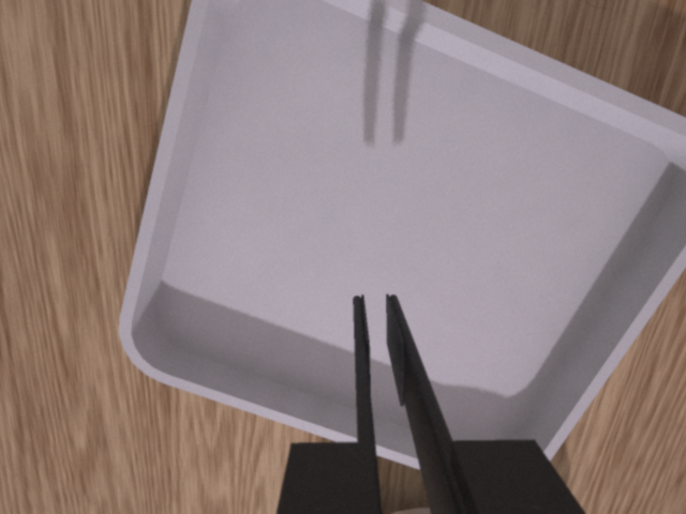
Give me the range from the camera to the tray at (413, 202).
about 171 millimetres
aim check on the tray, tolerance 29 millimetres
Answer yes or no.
no
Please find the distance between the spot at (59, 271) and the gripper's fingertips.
about 173 millimetres
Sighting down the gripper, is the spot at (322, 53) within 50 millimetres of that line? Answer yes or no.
no
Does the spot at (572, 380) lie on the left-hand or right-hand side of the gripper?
right
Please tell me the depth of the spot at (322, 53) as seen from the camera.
about 155 millimetres
